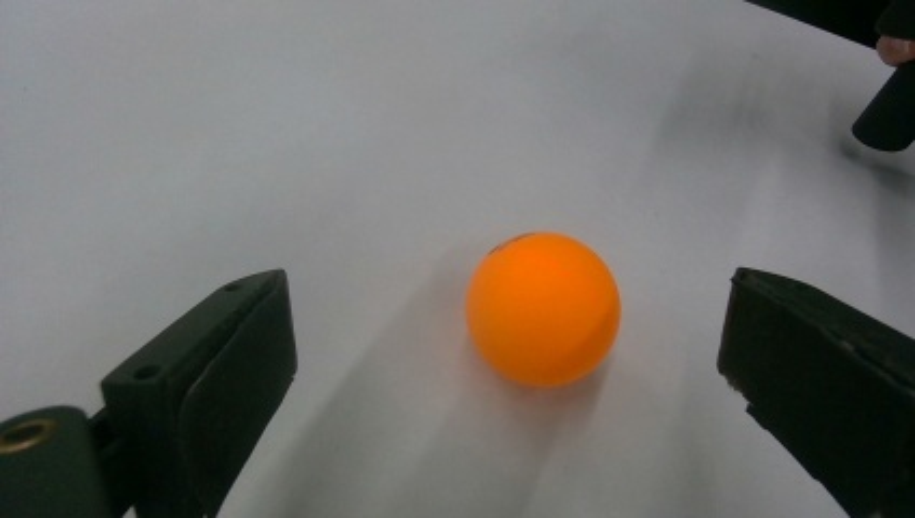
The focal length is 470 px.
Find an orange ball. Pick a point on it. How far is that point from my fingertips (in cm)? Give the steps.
Where the fingertips would meet: at (497, 290), depth ≈ 11.4 cm
Orange ball: at (542, 294), depth ≈ 11.0 cm
Forward = object depth - fingertip depth = 11.0 - 11.4 = -0.4 cm
Right of the fingertips ≈ 1.0 cm
Down from the fingertips ≈ 0.1 cm
Straight-line distance = sqrt(forward^2 + right^2 + down^2) = sqrt((-0.4)^2 + 1.0^2 + 0.1^2) = 1.1 cm
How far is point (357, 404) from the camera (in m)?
0.124
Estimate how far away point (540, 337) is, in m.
0.110
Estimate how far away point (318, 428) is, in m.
0.119
